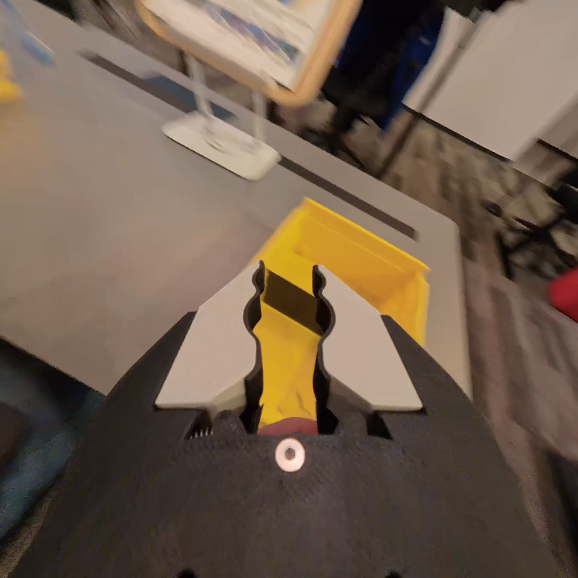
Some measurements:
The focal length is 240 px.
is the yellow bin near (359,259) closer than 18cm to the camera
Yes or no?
no

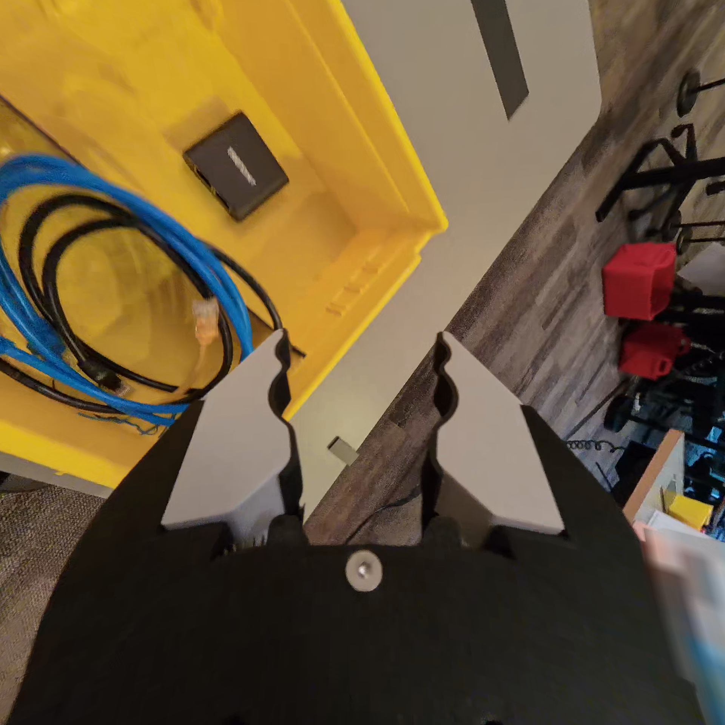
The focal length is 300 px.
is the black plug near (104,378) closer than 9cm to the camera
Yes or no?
no

